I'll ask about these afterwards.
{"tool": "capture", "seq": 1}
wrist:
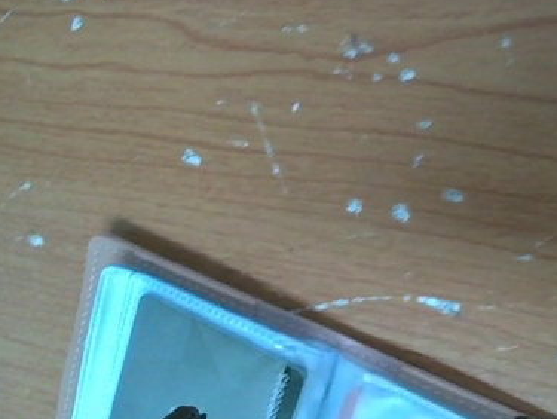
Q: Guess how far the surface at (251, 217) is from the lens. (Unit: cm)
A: About 16.4 cm.
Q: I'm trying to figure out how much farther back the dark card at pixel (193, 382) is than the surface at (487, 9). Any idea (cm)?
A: About 2.9 cm.
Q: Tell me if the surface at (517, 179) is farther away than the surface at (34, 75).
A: No.
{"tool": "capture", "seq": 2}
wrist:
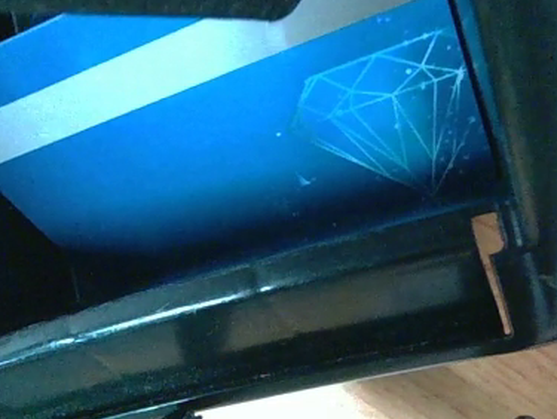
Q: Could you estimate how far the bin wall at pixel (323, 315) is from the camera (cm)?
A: About 7.7 cm.
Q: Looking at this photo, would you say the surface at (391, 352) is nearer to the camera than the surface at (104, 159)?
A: Yes.
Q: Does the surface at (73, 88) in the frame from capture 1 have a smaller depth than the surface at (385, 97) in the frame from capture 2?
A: No.
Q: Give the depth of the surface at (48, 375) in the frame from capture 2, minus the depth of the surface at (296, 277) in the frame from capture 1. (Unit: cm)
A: -6.3 cm.
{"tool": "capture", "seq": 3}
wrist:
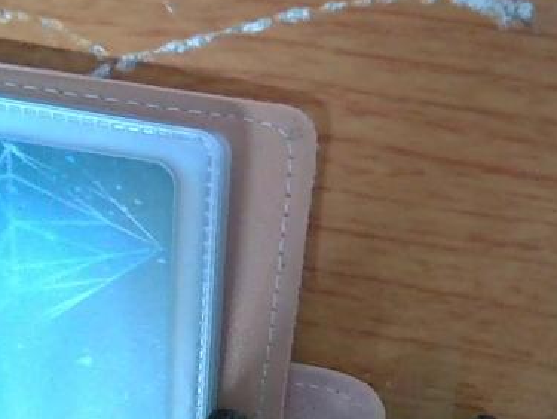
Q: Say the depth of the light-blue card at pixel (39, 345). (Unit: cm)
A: About 9.3 cm.
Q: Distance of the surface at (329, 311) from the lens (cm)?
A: About 9.1 cm.
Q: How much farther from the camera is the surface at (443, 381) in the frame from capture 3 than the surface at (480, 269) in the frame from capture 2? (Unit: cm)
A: 2.2 cm.
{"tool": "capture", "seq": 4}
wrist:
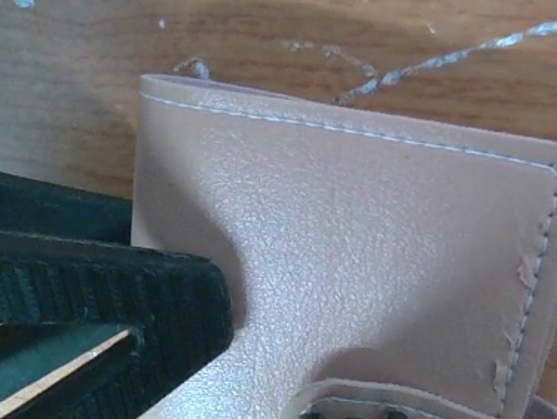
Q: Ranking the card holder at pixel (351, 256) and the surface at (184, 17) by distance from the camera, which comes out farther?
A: The surface at (184, 17).
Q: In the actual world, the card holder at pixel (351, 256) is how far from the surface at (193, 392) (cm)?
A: About 4.2 cm.
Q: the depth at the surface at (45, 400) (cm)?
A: About 9.0 cm.
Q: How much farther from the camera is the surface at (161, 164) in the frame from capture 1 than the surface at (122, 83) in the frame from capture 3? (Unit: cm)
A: 9.0 cm.
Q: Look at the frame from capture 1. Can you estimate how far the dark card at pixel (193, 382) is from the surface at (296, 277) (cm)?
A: About 4.1 cm.
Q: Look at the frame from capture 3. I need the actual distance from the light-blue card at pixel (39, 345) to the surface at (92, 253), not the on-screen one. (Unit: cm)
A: About 1.9 cm.
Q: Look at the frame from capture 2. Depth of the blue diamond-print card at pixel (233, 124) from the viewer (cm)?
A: About 9.2 cm.
